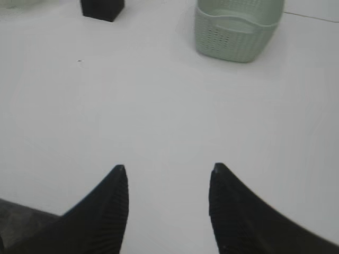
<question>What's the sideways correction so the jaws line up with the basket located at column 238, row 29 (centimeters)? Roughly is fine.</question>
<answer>13 cm to the right, roughly.</answer>
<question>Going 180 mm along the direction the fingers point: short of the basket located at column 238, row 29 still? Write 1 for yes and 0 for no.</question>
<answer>1</answer>
